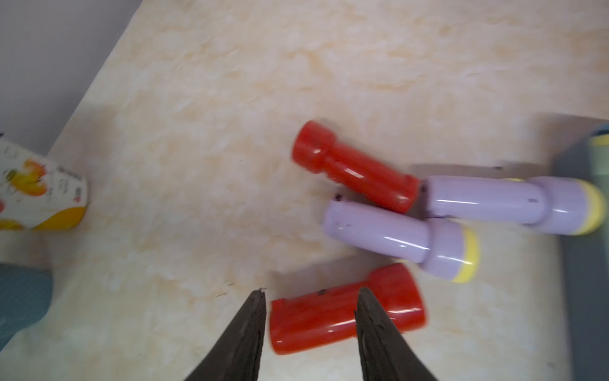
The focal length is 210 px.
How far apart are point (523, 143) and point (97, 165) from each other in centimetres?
49.1

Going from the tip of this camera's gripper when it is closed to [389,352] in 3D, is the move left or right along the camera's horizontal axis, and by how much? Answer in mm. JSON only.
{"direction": "right", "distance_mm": 24}

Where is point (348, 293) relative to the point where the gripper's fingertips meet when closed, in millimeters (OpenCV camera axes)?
(33, 31, 72)

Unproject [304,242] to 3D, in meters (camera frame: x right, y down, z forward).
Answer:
(-0.002, 0.056, 0.214)

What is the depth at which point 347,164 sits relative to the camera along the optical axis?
7.90 inches

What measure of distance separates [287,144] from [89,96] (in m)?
0.30

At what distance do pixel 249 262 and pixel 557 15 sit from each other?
0.47 m

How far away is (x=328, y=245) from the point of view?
0.21 metres

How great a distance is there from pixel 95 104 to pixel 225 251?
28.0cm

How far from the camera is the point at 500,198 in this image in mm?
177

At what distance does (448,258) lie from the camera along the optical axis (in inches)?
6.35

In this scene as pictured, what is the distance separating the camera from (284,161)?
9.59 inches

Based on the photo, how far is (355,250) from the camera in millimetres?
208

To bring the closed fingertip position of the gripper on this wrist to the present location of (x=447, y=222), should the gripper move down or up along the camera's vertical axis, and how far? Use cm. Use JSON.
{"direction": "up", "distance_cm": 2.1}

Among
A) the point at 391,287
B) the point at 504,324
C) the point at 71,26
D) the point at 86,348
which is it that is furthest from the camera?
the point at 71,26

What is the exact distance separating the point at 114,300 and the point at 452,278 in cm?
31.4

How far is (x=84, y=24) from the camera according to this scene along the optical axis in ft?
1.12

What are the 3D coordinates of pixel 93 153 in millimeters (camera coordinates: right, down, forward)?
(-271, -36, 271)

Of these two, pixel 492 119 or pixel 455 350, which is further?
pixel 492 119

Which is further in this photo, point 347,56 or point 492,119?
point 347,56

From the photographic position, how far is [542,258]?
191 mm

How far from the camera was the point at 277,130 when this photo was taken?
0.26 m

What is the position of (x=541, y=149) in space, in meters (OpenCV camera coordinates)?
(0.245, -0.033, 0.221)

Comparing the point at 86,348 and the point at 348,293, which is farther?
the point at 86,348

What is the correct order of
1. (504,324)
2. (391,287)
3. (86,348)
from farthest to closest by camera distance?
(86,348) → (504,324) → (391,287)

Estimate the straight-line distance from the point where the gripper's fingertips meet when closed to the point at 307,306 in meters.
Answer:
0.08

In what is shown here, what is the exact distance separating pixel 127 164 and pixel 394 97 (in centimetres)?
33.4
